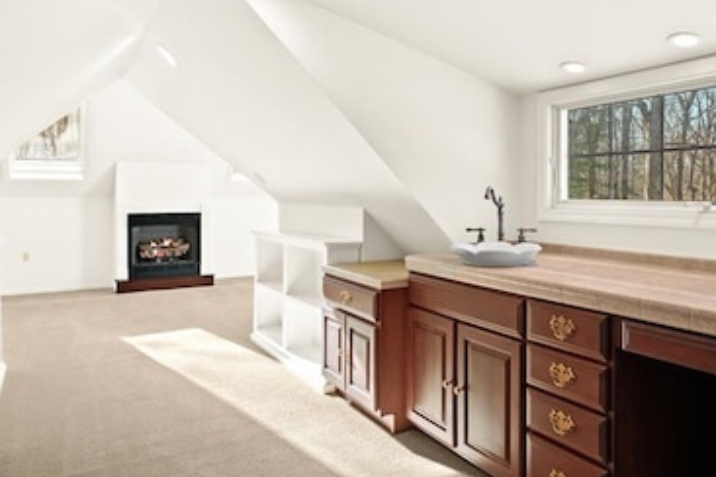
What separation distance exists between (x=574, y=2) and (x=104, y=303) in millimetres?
5656

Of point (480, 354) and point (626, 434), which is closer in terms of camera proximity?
point (626, 434)

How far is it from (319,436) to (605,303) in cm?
167

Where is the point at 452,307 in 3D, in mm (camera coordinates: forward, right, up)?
(2479, 403, -285)

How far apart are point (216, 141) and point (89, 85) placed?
2.90ft

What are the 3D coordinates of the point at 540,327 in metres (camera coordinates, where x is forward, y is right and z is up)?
(2.02, 0.63, -0.30)

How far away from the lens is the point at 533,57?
248 centimetres

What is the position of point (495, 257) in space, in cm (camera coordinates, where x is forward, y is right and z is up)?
(245, 58, -8)

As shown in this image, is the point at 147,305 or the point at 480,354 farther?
the point at 147,305

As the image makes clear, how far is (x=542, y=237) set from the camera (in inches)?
116

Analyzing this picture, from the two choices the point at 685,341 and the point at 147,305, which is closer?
the point at 685,341

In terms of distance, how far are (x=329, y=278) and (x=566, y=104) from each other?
154 cm

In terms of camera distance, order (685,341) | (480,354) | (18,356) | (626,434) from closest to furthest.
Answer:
(685,341) → (626,434) → (480,354) → (18,356)

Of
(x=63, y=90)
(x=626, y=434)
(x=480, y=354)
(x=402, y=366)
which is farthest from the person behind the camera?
(x=63, y=90)

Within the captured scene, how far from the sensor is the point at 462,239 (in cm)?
313

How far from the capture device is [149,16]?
10.1 ft

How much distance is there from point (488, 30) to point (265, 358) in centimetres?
279

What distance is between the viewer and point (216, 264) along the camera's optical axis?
7777 millimetres

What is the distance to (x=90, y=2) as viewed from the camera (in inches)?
88.3

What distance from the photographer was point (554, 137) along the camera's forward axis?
9.55 ft

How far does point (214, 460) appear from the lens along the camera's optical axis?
9.04 ft

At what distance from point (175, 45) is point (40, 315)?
361cm

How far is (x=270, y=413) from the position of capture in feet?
10.7
